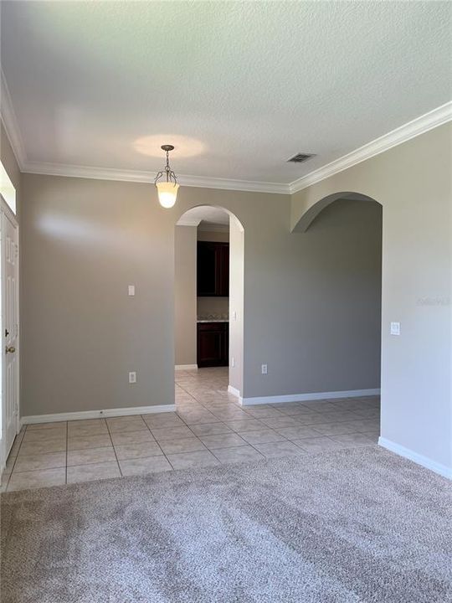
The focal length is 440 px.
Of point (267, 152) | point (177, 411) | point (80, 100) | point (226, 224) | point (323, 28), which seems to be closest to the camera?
point (323, 28)

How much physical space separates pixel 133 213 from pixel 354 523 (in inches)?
150

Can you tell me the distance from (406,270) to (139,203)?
2.98 metres

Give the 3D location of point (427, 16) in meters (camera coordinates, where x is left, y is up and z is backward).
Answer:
(-1.00, 1.41, -2.17)

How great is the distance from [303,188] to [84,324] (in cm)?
303

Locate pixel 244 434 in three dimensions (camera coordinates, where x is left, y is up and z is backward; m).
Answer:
(-0.19, -1.30, -4.30)

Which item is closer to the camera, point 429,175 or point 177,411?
point 429,175

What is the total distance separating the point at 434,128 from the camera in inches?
132

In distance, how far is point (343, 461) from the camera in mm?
3551

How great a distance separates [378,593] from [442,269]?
2.25 m

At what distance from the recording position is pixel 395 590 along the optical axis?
6.51 ft

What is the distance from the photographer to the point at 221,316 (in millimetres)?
9055

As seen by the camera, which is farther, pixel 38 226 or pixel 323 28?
pixel 38 226

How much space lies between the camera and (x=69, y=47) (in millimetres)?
2416

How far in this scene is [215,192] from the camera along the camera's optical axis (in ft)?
17.4

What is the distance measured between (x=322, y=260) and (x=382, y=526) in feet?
12.3

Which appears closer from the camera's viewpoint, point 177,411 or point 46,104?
point 46,104

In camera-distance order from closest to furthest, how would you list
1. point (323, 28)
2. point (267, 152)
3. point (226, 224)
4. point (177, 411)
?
point (323, 28) → point (267, 152) → point (177, 411) → point (226, 224)

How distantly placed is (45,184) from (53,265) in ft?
2.83

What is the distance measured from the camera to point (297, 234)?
567cm

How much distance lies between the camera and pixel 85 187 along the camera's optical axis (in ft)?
15.9

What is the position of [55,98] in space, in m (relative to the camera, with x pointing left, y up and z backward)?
(1.18, 1.41, -3.04)

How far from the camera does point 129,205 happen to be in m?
4.99
